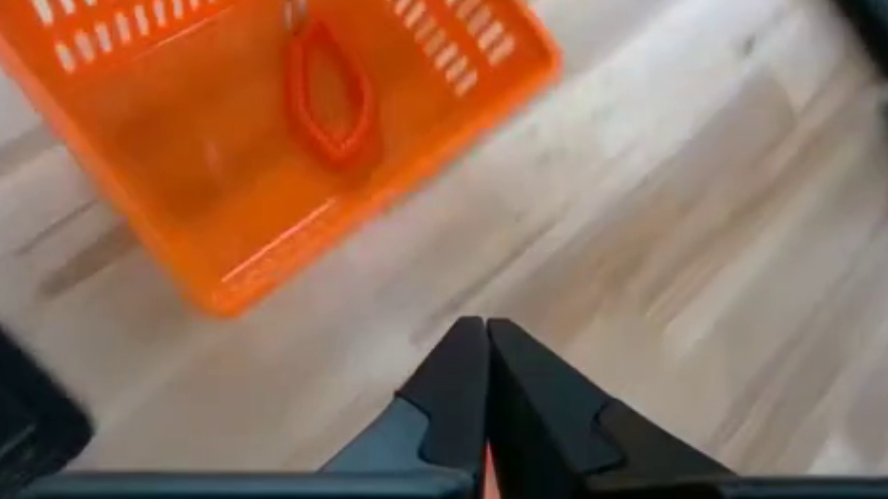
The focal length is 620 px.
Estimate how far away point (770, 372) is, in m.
0.308
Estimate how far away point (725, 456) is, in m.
0.287
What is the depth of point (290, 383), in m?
0.217
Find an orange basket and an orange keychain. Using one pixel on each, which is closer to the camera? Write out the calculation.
Orange basket: at (130, 16), depth ≈ 21.0 cm
Orange keychain: at (342, 149), depth ≈ 24.0 cm
Comparison: 21.0 < 24.0
Answer: orange basket
